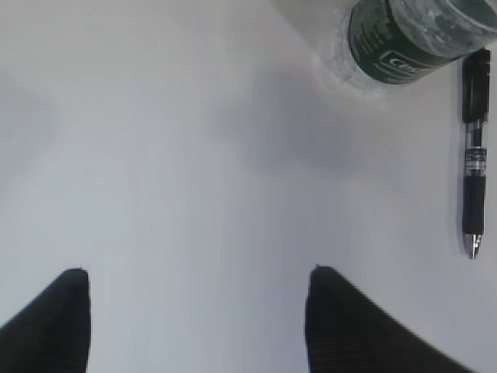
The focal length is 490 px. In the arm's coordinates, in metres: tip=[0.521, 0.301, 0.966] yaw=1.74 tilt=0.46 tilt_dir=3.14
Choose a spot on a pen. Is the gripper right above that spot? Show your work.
Pen: pixel (476, 65)
Spot straight below the gripper: (167, 249)
Error right in the image ≈ 0.204 m
Error up in the image ≈ 0.123 m
Image right, in the arm's axes = (cos(yaw), sin(yaw)) = (cos(1.74), sin(1.74)) = (-0.168, 0.986)
Image up, in the arm's axes = (-sin(yaw), cos(yaw)) = (-0.986, -0.168)
Move = error right · image right + error up · image up = 0.204 · (-0.168, 0.986) + 0.123 · (-0.986, -0.168) = (-0.156, 0.180) m
Goal = tip + move = (0.521, 0.301) + (-0.156, 0.180) = (0.365, 0.481) m
Distance to move = √((-0.156)² + 0.180²) = 0.238 m
Lined up (within 0.02 m)? 0.238 ≥ 0.02, so no
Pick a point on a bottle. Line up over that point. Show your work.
Bottle: pixel (439, 7)
Spot straight below the gripper: (167, 249)
Error right in the image ≈ 0.117 m
Error up in the image ≈ 0.117 m
Image right, in the arm's axes = (cos(yaw), sin(yaw)) = (cos(1.74), sin(1.74)) = (-0.168, 0.986)
Image up, in the arm's axes = (-sin(yaw), cos(yaw)) = (-0.986, -0.168)
Move = error right · image right + error up · image up = 0.117 · (-0.168, 0.986) + 0.117 · (-0.986, -0.168) = (-0.135, 0.096) m
Goal = tip + move = (0.521, 0.301) + (-0.135, 0.096) = (0.386, 0.397) m
Distance to move = √((-0.135)² + 0.096²) = 0.166 m
Lined up already (within 0.02 m)? 0.166 ≥ 0.02, so no
